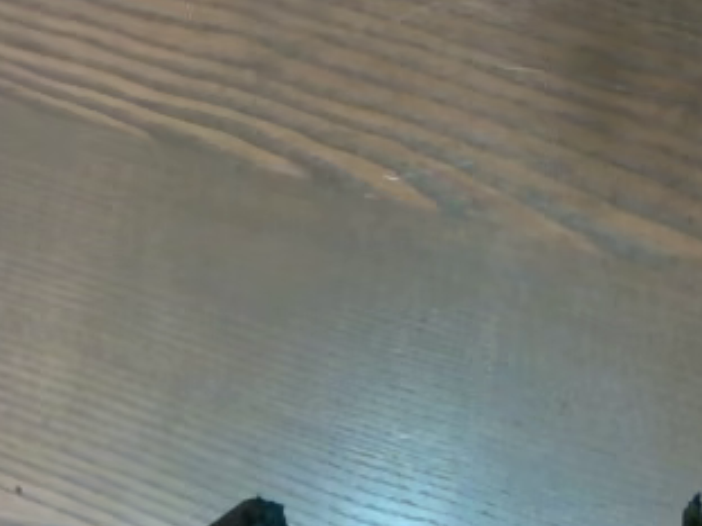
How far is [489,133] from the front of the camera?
1.044 ft

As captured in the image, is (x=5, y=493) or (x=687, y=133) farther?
(x=5, y=493)

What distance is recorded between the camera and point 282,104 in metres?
0.34

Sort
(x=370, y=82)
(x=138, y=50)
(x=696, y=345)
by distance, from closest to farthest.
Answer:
(x=696, y=345) < (x=370, y=82) < (x=138, y=50)

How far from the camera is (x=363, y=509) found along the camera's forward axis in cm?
32.4

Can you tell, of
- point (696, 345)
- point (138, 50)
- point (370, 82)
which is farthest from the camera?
point (138, 50)

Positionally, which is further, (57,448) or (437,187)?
(57,448)

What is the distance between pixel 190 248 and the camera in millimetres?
349

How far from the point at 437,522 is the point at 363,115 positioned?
0.601ft

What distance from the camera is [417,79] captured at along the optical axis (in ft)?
1.07

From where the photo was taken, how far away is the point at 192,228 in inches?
13.75

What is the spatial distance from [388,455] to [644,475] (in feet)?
0.37

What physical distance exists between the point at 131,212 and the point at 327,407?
5.01 inches

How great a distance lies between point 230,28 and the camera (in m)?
0.35

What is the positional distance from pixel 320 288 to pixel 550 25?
0.15 m

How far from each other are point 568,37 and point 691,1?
0.183ft

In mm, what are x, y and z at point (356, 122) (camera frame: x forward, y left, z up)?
(333, -4, 63)

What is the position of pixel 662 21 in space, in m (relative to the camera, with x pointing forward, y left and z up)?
(0.302, -0.135, 0.106)

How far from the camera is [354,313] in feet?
1.08

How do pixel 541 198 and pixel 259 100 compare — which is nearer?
pixel 541 198

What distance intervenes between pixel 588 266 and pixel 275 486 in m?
0.17

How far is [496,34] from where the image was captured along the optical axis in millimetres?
319

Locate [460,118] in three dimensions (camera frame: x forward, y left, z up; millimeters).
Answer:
(322, -49, 64)
